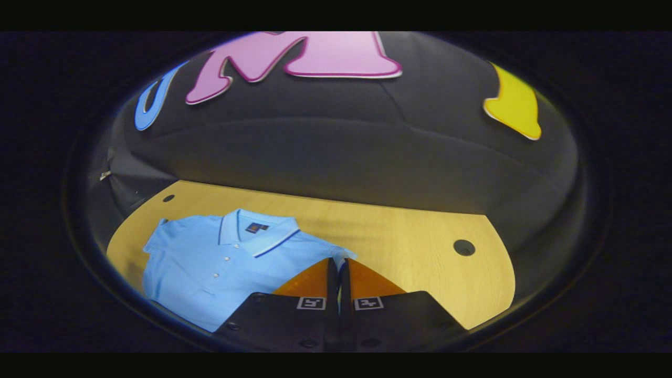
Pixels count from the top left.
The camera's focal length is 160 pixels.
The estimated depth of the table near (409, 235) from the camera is 29.0 cm.
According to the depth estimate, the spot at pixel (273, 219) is 31.5 cm from the camera.
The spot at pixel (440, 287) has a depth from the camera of 17.5 cm.
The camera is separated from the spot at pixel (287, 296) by 6.9 cm.
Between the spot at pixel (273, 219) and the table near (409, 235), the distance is 28.3 cm.
